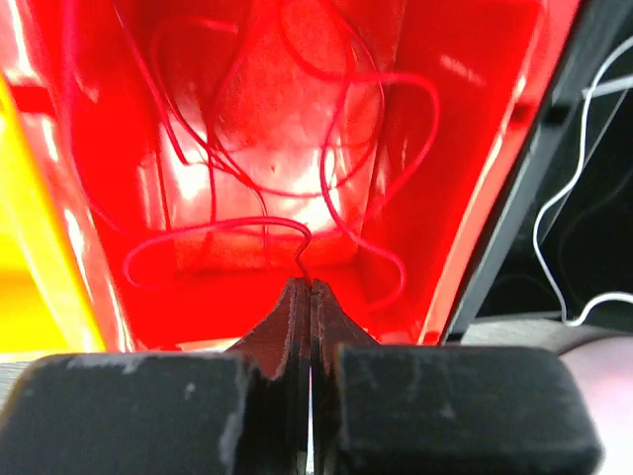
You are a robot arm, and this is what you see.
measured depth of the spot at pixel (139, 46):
13.9cm.
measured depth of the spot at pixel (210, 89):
15.3cm.
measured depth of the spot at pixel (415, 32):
13.9cm.
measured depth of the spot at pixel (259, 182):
18.3cm.
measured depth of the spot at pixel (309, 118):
16.8cm.
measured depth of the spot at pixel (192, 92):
15.3cm.
